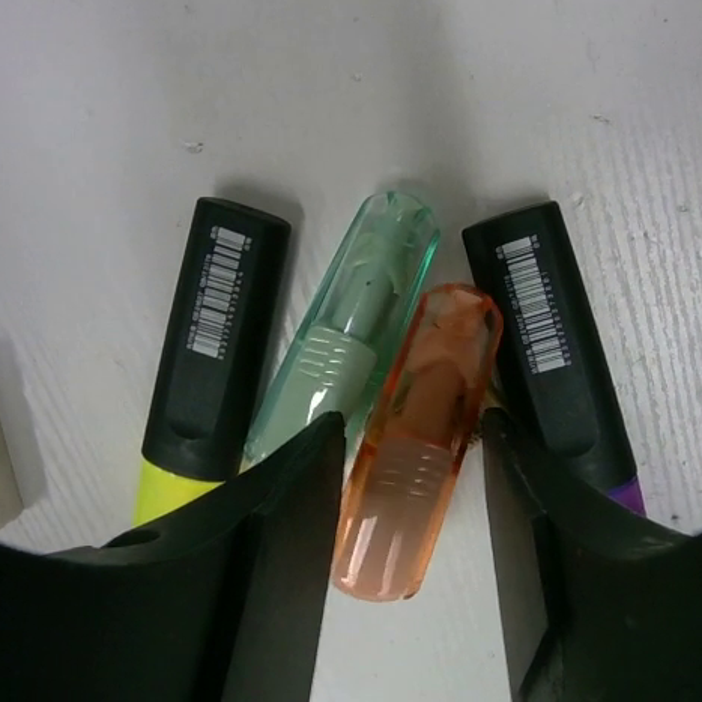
Input: Which is more close to camera, the barcode near x=532, y=302 or the yellow cap?
Output: the barcode
Input: How long is the barcode near x=532, y=302 at its longest point?
Output: about 3.2 cm
